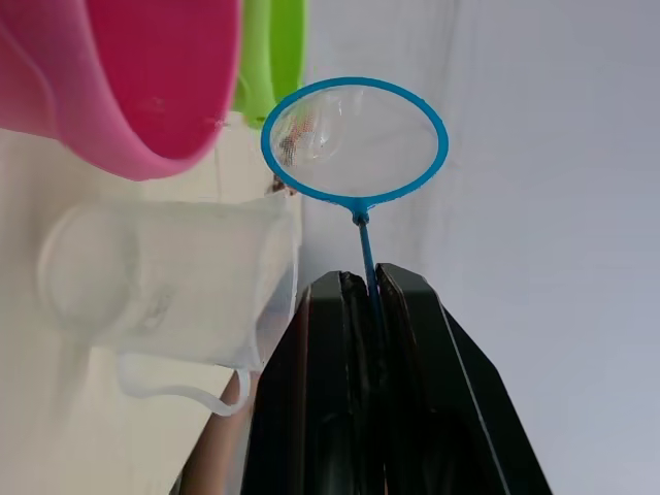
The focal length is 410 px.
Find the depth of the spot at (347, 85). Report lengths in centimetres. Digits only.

18.1

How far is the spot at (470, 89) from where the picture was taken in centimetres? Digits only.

61.4

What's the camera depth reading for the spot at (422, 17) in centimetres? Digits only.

59.2

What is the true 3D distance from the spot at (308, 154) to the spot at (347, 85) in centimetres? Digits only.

4.0

